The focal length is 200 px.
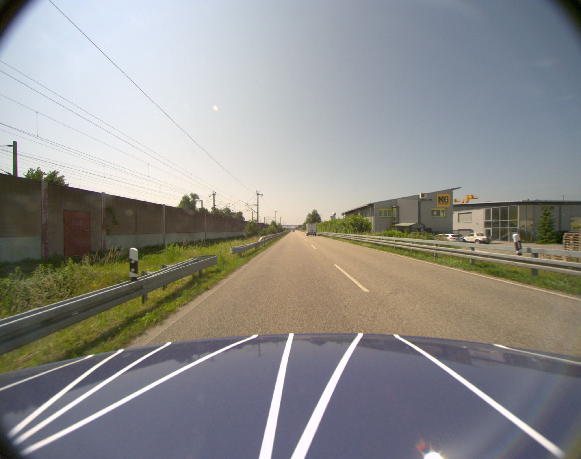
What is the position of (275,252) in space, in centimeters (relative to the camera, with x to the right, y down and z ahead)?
(-121, 156, 1534)

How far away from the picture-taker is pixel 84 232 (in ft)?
32.1

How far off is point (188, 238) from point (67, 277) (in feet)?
44.0

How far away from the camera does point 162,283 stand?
465cm

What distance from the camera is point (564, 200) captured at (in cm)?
3175

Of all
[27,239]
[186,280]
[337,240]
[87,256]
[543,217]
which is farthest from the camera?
[543,217]

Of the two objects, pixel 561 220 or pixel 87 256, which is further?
pixel 561 220

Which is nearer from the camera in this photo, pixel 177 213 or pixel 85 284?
pixel 85 284

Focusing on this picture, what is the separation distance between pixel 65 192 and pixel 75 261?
122 inches

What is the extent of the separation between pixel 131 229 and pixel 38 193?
4.79 meters

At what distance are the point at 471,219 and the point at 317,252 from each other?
41.9m

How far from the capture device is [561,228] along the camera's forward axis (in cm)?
3246

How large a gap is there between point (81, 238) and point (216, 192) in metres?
51.4

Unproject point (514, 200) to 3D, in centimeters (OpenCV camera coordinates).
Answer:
(3521, -492, 3224)

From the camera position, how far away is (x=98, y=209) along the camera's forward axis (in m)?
10.5

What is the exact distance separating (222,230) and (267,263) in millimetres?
19870

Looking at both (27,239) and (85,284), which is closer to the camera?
(85,284)

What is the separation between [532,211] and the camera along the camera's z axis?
32.3m

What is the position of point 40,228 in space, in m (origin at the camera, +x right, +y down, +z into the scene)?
(-9.98, -0.15, 8.10)

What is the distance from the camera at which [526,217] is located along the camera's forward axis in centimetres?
3213

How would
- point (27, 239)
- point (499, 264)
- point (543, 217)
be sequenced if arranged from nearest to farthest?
point (499, 264), point (27, 239), point (543, 217)

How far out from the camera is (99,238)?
34.6 ft

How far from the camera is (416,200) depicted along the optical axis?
1208 inches
